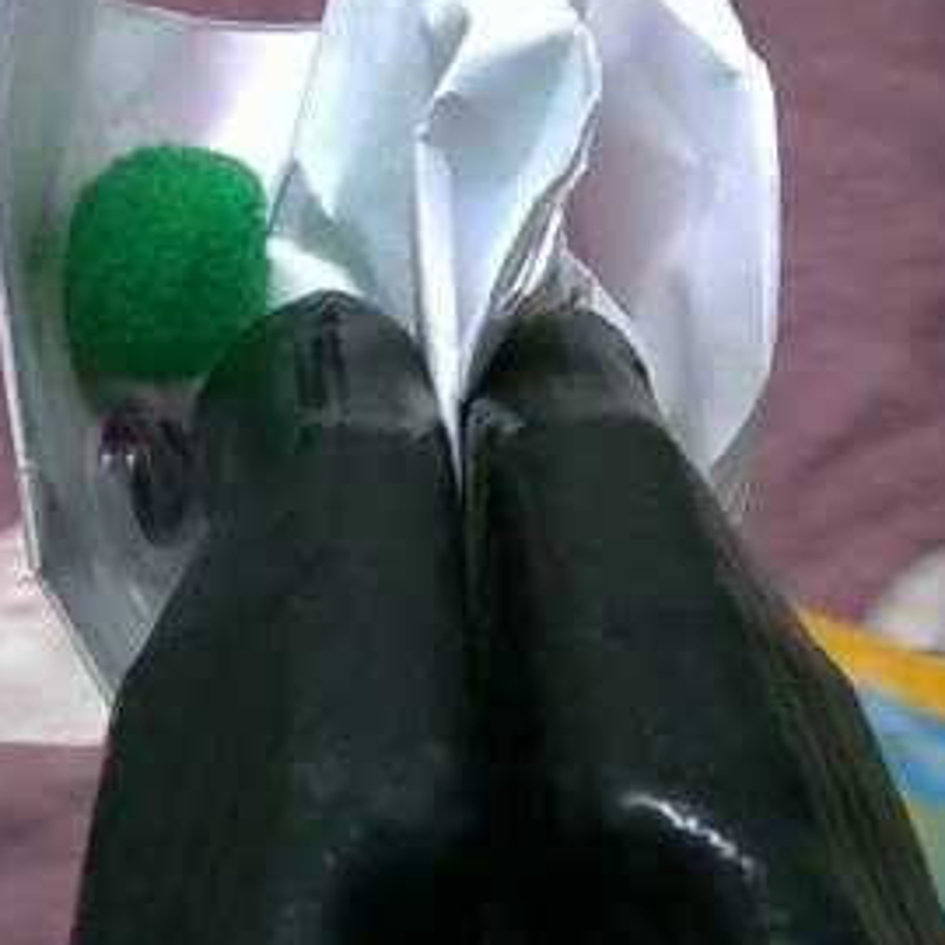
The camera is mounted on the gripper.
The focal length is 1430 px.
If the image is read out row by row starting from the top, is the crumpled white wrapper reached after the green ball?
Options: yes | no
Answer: no
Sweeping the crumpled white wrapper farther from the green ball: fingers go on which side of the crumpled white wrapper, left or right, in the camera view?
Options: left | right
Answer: left
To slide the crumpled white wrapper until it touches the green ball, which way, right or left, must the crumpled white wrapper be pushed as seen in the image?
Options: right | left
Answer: left
